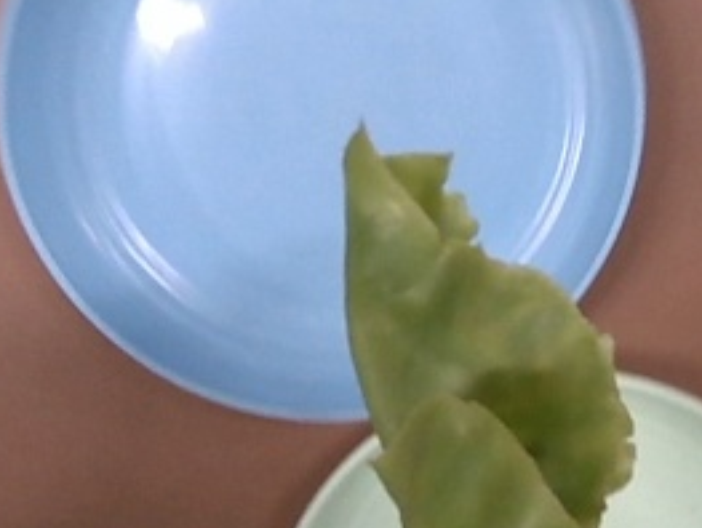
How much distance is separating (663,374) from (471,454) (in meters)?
0.211

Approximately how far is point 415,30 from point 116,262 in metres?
0.111

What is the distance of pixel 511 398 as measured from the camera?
0.442 feet

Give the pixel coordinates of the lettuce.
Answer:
(473, 398)

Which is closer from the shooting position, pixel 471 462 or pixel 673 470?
pixel 471 462

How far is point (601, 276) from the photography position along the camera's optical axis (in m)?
0.318

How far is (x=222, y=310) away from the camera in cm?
32.2

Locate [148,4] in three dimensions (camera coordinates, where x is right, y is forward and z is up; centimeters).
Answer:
(-5.8, 30.9, 7.6)

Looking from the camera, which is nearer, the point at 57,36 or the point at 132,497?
the point at 57,36

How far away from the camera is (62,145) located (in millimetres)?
315

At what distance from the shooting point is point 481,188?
309 millimetres

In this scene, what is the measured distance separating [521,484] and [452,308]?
0.080 feet

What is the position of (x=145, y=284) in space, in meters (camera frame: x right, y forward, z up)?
(-0.059, 0.320, -0.006)

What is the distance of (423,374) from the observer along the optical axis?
0.447 ft

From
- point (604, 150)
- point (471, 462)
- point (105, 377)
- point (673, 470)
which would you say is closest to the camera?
point (471, 462)

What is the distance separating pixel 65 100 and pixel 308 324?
0.314 ft

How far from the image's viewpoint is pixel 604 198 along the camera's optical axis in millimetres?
297

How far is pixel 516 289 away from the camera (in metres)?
0.136
